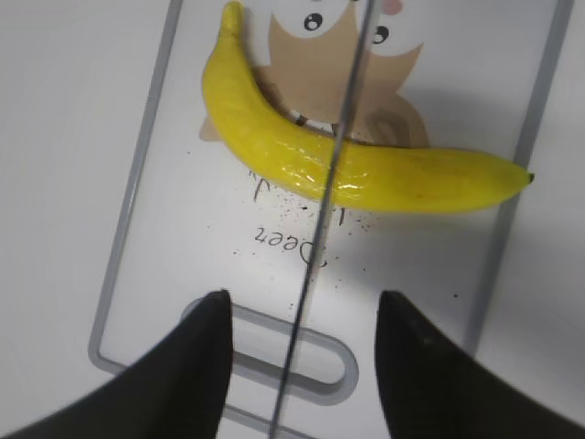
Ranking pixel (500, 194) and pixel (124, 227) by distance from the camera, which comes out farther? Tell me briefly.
Of pixel (500, 194) and pixel (124, 227), the more distant from the viewpoint is pixel (124, 227).
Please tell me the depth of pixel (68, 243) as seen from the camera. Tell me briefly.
Pixel (68, 243) appears at a camera distance of 30.2 centimetres.
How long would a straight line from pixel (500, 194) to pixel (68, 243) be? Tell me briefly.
Taking depth into account, pixel (500, 194) and pixel (68, 243) are 26.6 centimetres apart.
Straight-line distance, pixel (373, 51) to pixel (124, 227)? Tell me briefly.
In the real scene, pixel (373, 51) and pixel (124, 227) are separated by 18.7 centimetres, point to point.
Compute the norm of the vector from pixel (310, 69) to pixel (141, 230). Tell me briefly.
Pixel (310, 69) and pixel (141, 230) are 14.6 centimetres apart.
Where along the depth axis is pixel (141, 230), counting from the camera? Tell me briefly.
Along the camera's viewing axis, pixel (141, 230) is 28.8 centimetres out.
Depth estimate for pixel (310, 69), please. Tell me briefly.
Pixel (310, 69) has a depth from the camera of 26.3 centimetres.
